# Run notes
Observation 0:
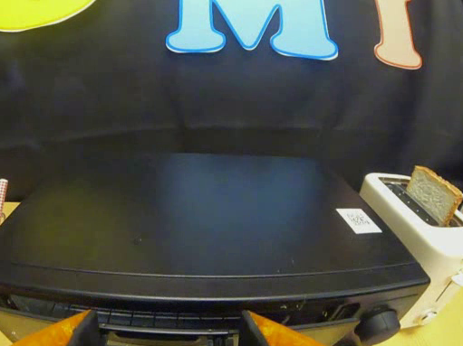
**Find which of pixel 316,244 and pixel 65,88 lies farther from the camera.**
Pixel 65,88.

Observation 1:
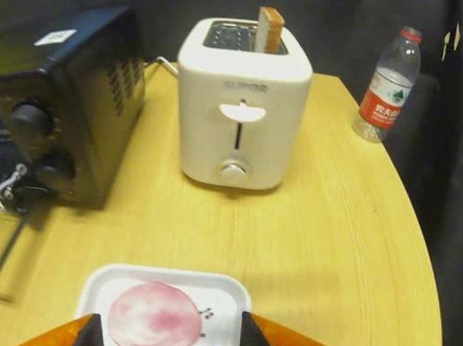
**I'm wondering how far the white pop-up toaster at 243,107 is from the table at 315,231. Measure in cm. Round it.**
I get 17 cm.

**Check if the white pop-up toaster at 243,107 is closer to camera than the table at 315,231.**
Yep.

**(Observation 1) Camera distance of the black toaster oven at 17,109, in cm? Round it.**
Roughly 19 cm from the viewpoint.

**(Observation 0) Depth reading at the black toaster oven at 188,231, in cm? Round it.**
Looks like 19 cm.

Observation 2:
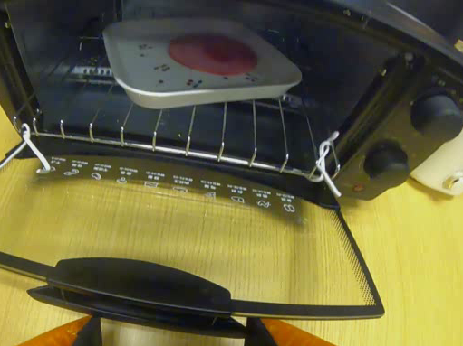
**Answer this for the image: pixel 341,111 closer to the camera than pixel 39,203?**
Nope.

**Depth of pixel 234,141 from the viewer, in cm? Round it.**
The depth is 22 cm.

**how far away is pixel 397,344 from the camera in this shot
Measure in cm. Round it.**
Roughly 17 cm from the viewpoint.

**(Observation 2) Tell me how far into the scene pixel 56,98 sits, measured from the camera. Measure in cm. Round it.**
Its depth is about 20 cm.

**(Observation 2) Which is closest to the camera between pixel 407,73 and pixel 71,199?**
Looks like pixel 407,73.

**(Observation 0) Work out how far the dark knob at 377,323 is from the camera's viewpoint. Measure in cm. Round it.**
16 cm or so.

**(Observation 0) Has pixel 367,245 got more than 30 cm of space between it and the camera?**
Nope.

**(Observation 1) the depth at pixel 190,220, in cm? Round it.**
Looks like 30 cm.

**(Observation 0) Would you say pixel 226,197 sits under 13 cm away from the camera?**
Nope.

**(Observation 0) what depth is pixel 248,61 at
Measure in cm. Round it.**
Maybe 54 cm.

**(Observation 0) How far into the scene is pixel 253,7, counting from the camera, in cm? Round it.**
About 49 cm from the camera.

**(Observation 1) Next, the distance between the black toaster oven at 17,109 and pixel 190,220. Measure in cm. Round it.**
~21 cm

